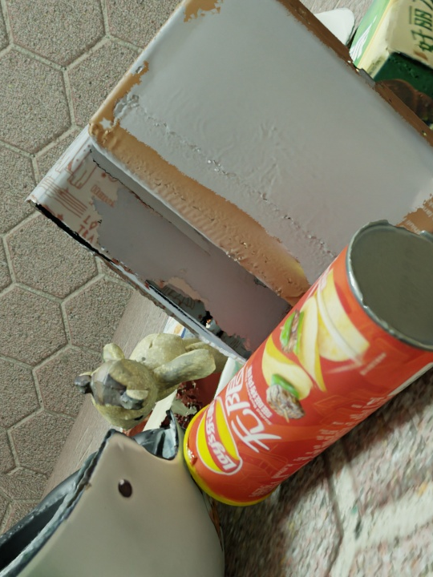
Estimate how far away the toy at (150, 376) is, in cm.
59.8
